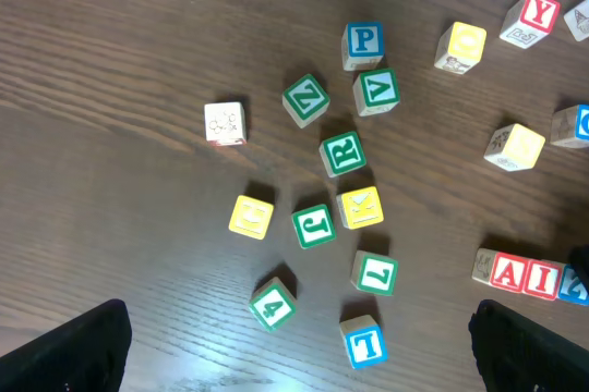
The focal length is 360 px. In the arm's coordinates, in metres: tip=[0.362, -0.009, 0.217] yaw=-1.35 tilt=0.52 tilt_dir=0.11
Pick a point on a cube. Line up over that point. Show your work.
Cube: pixel (362, 333)
Going straight down, the gripper lands at: (281, 248)
Offset right in the image ≈ 0.066 m
Offset up in the image ≈ -0.067 m
Image right, in the arm's axes = (cos(yaw), sin(yaw)) = (cos(-1.35), sin(-1.35)) = (0.219, -0.976)
Image up, in the arm's axes = (-sin(yaw), cos(yaw)) = (0.976, 0.219)
Move = offset right × image right + offset up × image up = 0.066 × (0.219, -0.976) + (-0.067) × (0.976, 0.219) = (-0.051, -0.079) m
New position = tip + move = (0.362, -0.009) + (-0.051, -0.079) = (0.311, -0.088) m
Distance to move = √((-0.051)² + (-0.079)²) = 0.094 m
Lined up before moving (within 0.02 m)? 0.094 ≥ 0.02, so no
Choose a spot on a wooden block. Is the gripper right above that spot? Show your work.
Wooden block: pixel (272, 301)
Going straight down, the gripper lands at: (281, 248)
Offset right in the image ≈ -0.008 m
Offset up in the image ≈ -0.040 m
Image right, in the arm's axes = (cos(yaw), sin(yaw)) = (cos(-1.35), sin(-1.35)) = (0.219, -0.976)
Image up, in the arm's axes = (-sin(yaw), cos(yaw)) = (0.976, 0.219)
Move = offset right × image right + offset up × image up = -0.008 × (0.219, -0.976) + (-0.040) × (0.976, 0.219) = (-0.041, -0.001) m
New position = tip + move = (0.362, -0.009) + (-0.041, -0.001) = (0.321, -0.010) m
Distance to move = √((-0.041)² + (-0.001)²) = 0.041 m
Lined up (within 0.02 m)? 0.041 ≥ 0.02, so no
